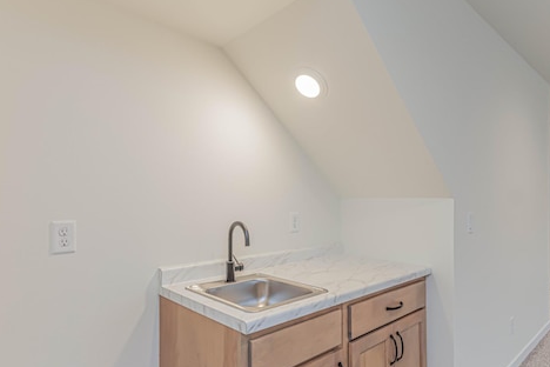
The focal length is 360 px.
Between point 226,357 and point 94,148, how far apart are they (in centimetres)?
94

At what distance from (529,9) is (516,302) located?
2.01 meters

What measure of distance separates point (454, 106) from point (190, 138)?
1459mm

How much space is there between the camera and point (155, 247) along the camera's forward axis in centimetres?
157

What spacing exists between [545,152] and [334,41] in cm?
290

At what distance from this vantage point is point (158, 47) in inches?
64.4

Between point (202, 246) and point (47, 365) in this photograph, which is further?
point (202, 246)

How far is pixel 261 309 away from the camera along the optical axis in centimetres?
122

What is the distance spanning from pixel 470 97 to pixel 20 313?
2.49 m

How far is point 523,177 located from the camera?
2883mm

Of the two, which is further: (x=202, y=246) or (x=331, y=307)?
(x=202, y=246)

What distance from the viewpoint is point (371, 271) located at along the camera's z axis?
1893 millimetres

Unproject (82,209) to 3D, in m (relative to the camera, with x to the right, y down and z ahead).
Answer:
(-0.75, 0.10, 1.38)

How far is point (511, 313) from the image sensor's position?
2.58 metres

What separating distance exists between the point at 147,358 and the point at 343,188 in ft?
4.94

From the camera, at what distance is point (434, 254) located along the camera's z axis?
1.97 meters

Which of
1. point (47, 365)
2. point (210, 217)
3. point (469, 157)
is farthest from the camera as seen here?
point (469, 157)

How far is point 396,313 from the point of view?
1750 mm

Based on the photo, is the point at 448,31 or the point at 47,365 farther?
the point at 448,31

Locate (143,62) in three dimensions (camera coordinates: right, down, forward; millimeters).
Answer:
(-573, -524, 1586)

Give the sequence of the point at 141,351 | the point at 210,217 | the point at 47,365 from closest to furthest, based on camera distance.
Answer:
the point at 47,365 < the point at 141,351 < the point at 210,217

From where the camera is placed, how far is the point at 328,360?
4.58 ft

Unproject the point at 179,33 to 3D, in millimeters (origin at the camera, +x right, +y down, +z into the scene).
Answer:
(-450, -701, 1711)
